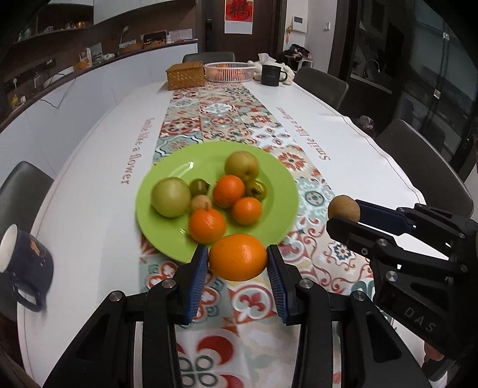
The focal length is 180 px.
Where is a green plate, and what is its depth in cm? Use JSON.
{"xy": [203, 161], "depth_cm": 29.1}
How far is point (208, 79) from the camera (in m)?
0.724
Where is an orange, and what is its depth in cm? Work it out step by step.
Location: (238, 258)
Opposite edges: (238, 233), (238, 281)
Apparent span = 281 - 233 = 48 px
True span ≈ 3.1 cm
Depth = focal length * true span / apparent span = 180 * 3.1 / 48 = 11.6 cm
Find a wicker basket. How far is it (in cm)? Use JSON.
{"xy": [188, 74], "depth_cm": 60.3}
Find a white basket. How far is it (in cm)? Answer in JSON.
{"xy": [238, 72], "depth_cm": 65.1}
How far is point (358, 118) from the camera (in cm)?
172.8
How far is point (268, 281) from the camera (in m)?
0.181
